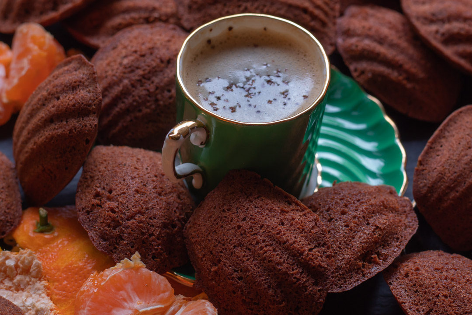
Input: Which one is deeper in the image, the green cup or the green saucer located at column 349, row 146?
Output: The green saucer is further away.
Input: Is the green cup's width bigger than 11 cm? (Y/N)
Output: N
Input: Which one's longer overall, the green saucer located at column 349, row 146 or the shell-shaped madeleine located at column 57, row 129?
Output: Going with the green saucer.
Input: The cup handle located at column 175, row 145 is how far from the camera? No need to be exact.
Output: Approximately 26 cm.
